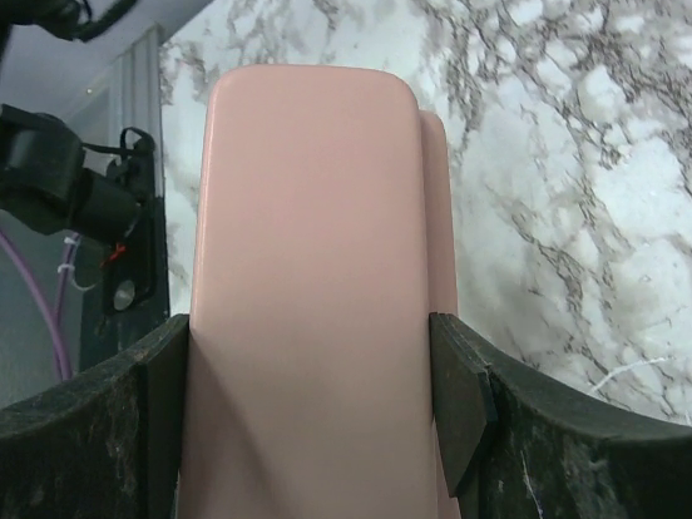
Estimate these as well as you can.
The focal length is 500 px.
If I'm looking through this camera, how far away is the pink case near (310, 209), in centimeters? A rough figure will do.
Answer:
14 centimeters
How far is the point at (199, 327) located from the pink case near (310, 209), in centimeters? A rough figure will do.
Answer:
4 centimeters
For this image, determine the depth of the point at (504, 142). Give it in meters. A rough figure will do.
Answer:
0.31 meters
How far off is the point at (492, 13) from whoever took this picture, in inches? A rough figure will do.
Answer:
14 inches
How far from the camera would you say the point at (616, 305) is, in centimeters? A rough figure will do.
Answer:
25 centimeters
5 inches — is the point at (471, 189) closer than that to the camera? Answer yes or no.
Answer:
no
